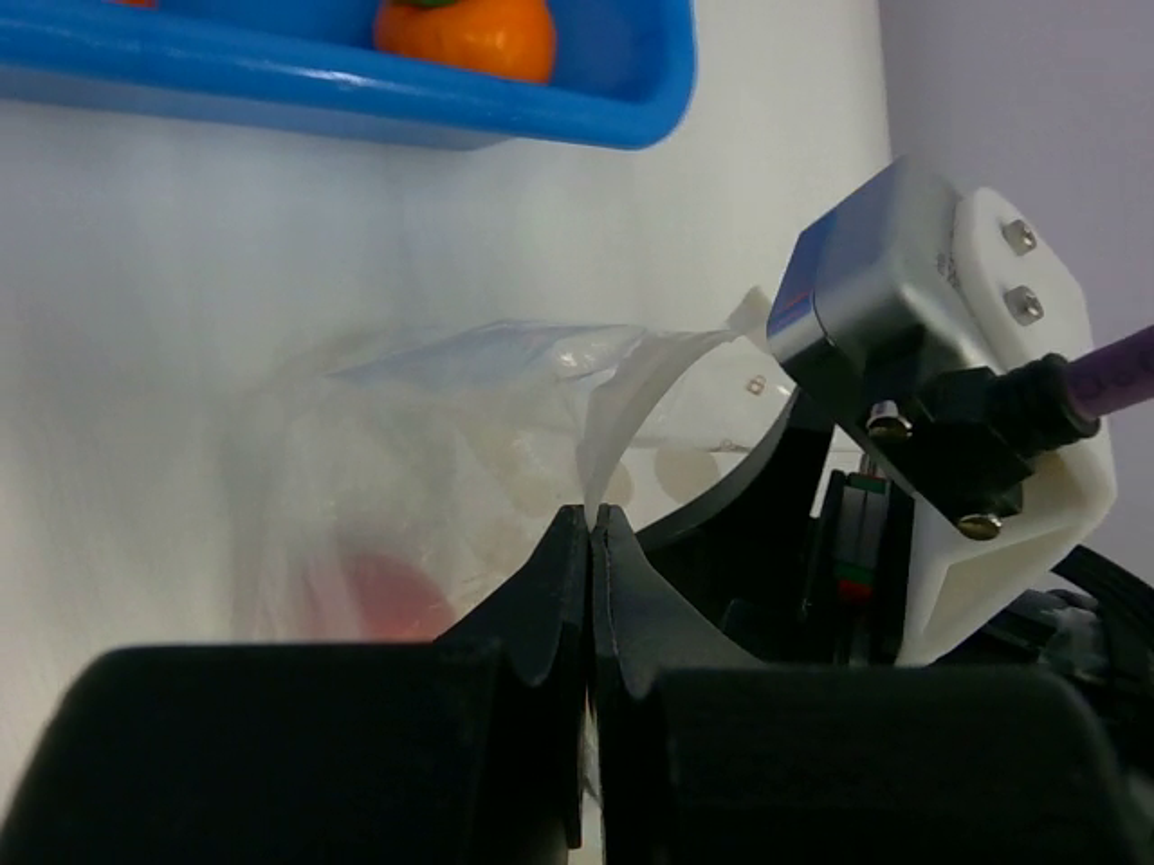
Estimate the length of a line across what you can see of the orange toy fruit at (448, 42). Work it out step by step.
True size ≈ 7.9 cm
Opposite edges: (374, 42), (556, 42)
Size in the image = 556 - 374 = 182 px
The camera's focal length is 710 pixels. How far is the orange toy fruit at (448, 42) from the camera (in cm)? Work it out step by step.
Distance from the camera = focal length * true size / size in the image = 710 * 7.9 / 182 = 30.8 cm
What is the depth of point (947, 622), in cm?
12.7
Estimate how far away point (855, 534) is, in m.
0.147
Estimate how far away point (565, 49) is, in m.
0.327
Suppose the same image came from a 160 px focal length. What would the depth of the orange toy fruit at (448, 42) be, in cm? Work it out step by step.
Distance from the camera = focal length * true size / size in the image = 160 * 7.9 / 182 = 6.9 cm
